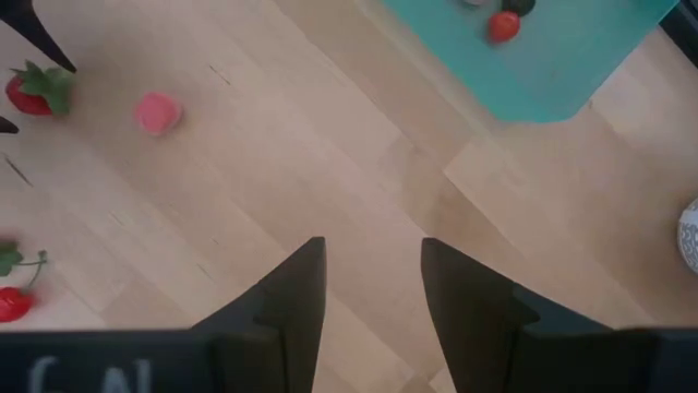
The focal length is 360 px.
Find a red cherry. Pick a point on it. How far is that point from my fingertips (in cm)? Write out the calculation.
Where the fingertips would meet: pixel (384, 258), depth ~ 10.9 cm
Red cherry: pixel (505, 22), depth ~ 29.1 cm
Forward = object depth - fingertip depth = 29.1 - 10.9 = 18.2 cm
Right of the fingertips ~ 11.8 cm
Down from the fingertips ~ -16.4 cm
Straight-line distance = sqrt(forward**2 + right**2 + down**2) = sqrt(18.2**2 + 11.8**2 + (-16.4)**2) = 27.2 cm
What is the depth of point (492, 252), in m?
0.313
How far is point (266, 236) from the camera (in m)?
0.296
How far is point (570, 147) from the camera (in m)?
0.318
